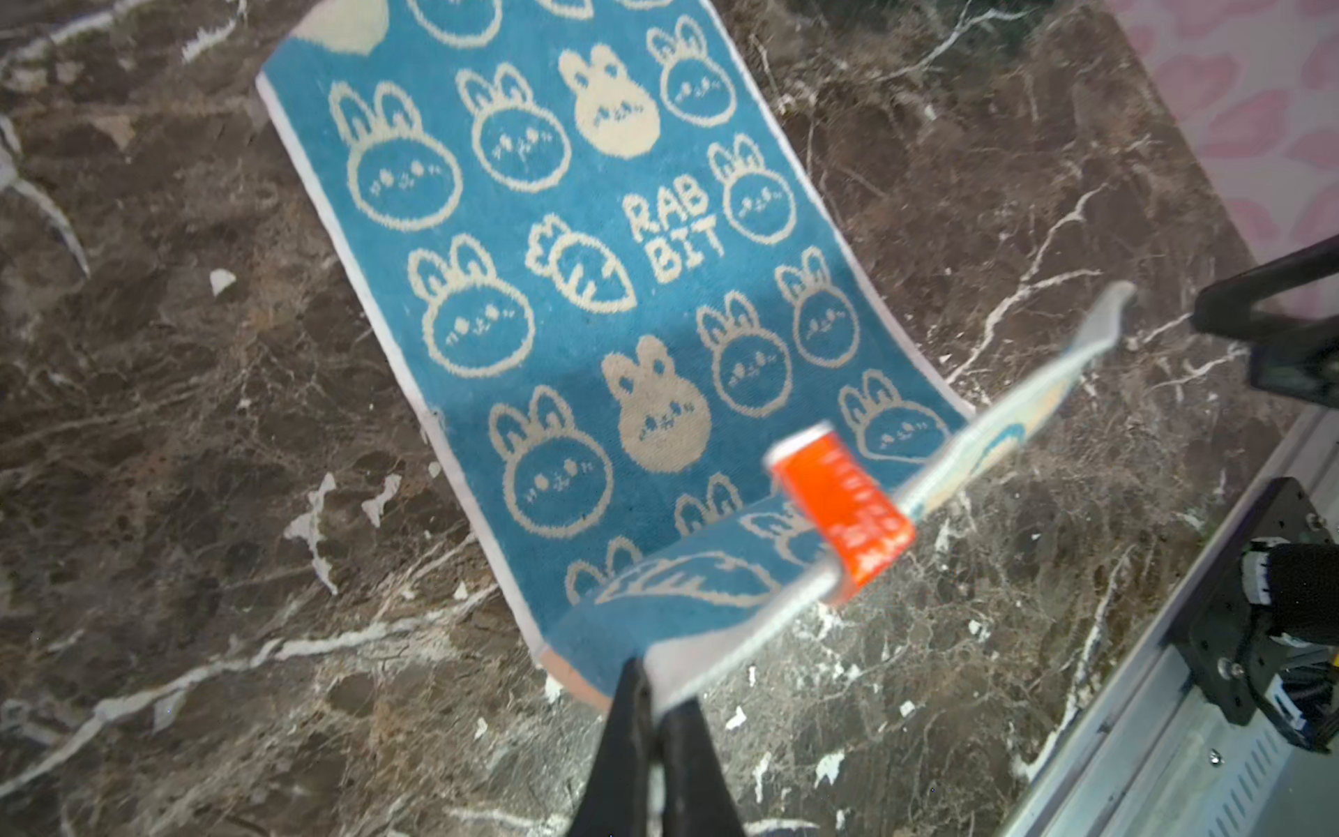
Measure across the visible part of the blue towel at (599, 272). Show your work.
Physical size ≈ 26.1 cm
Opposite edges: (400, 383), (799, 163)
Apparent size = √((799 − 400)² + (383 − 163)²) = 456 px
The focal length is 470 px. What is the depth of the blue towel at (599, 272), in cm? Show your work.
Distance from the camera = focal length × physical size ÷ apparent size = 470 × 26.1 ÷ 456 = 26.9 cm
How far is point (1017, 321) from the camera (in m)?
0.331
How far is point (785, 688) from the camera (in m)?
0.236
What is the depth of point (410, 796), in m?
0.185
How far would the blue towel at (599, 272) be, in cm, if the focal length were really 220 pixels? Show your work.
Distance from the camera = focal length × physical size ÷ apparent size = 220 × 26.1 ÷ 456 = 12.6 cm
